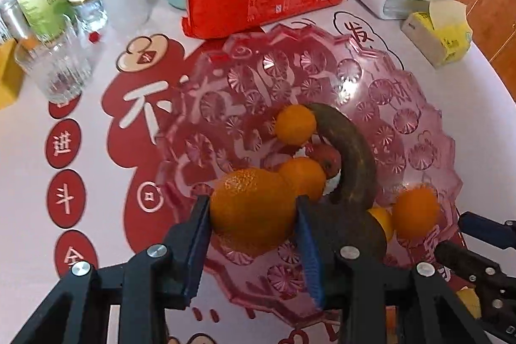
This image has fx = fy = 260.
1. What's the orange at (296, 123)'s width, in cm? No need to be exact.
4 centimeters
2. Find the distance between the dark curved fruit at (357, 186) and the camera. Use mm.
218 millimeters
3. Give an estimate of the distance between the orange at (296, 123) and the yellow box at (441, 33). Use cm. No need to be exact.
35 centimeters
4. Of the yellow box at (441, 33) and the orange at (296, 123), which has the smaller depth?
the orange
